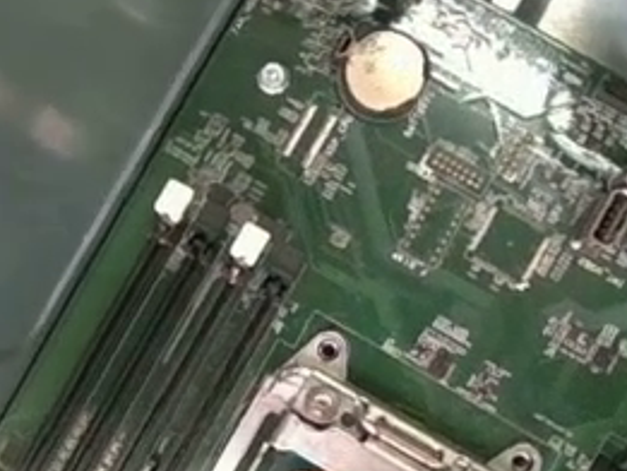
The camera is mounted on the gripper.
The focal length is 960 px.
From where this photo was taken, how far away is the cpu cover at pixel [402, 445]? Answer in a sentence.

I'd say 23.0 centimeters.

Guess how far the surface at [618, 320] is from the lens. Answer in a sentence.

It's about 24.1 centimeters away.

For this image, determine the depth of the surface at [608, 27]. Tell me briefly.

Somewhere near 26.2 centimeters.

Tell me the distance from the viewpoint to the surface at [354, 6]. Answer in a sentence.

The depth is 24.7 centimeters.

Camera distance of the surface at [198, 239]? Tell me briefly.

Maybe 22.8 centimeters.

